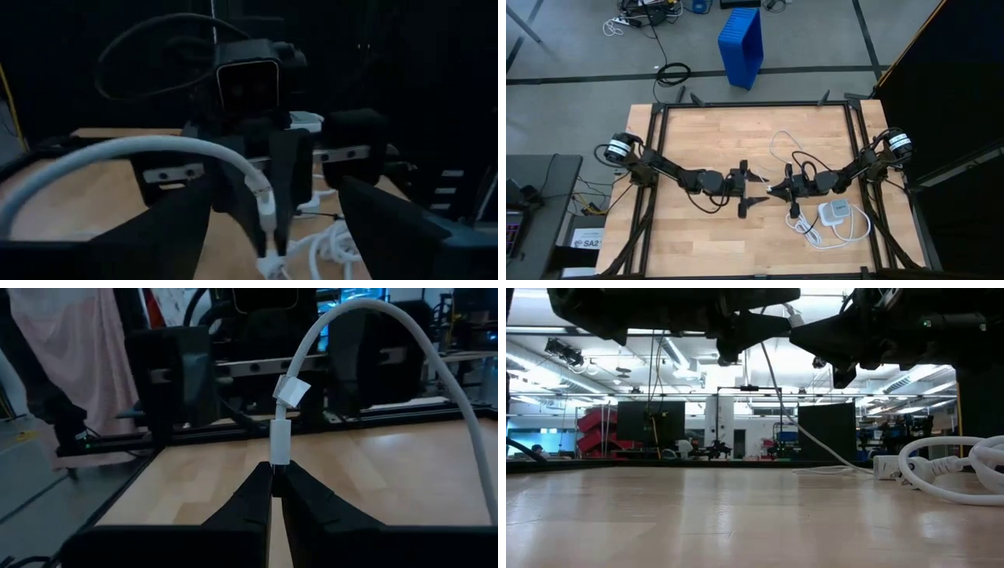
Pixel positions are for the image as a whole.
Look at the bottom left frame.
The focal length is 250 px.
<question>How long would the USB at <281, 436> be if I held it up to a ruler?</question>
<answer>0.018 m.</answer>
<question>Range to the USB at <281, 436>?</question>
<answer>0.100 m.</answer>
